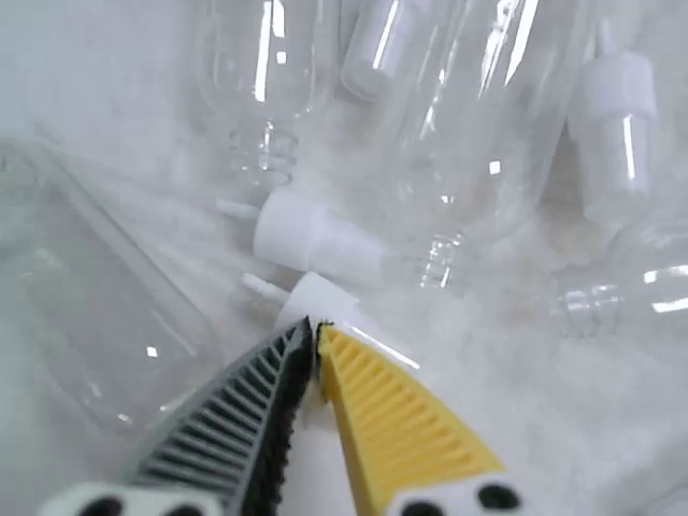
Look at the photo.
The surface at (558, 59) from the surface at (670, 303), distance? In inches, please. 3.1 inches
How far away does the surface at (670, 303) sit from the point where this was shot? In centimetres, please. 13.1 centimetres
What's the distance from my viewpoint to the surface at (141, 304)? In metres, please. 0.160 metres
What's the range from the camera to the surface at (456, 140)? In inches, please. 5.9 inches
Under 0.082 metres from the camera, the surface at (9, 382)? No
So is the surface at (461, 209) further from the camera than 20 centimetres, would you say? No
